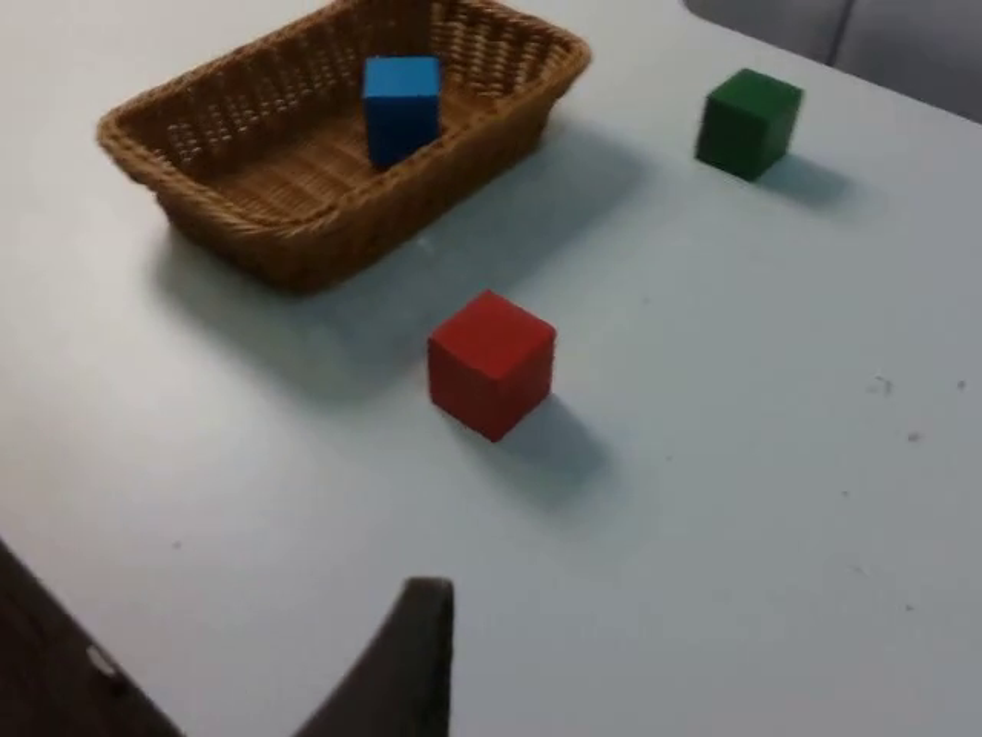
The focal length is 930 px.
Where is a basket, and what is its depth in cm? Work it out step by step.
Location: (247, 146)
Opposite edges: (171, 220), (566, 32)
Size in pixels = sqrt((566 - 171)^2 + (220 - 32)^2) = 437 px
True size ≈ 29.9 cm
Distance from the camera = focal length * true size / size in pixels = 930 * 29.9 / 437 = 63.6 cm
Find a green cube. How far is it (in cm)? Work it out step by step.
Location: (752, 111)
Opposite edges: (731, 173), (763, 75)
Size in pixels = sqrt((763 - 731)^2 + (173 - 75)^2) = 103 px
True size ≈ 6.9 cm
Distance from the camera = focal length * true size / size in pixels = 930 * 6.9 / 103 = 62.3 cm
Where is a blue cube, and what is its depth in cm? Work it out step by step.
Location: (401, 95)
Opposite edges: (364, 112), (439, 112)
Size in pixels = 439 - 364 = 75 px
True size ≈ 4.9 cm
Distance from the camera = focal length * true size / size in pixels = 930 * 4.9 / 75 = 60.8 cm
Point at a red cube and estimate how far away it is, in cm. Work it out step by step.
Location: (493, 352)
Opposite edges: (454, 417), (525, 311)
Size in pixels = sqrt((525 - 454)^2 + (417 - 311)^2) = 128 px
True size ≈ 6.8 cm
Distance from the camera = focal length * true size / size in pixels = 930 * 6.8 / 128 = 49.4 cm
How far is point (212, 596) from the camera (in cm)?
43.5
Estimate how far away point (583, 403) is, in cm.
51.7
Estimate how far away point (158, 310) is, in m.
0.569
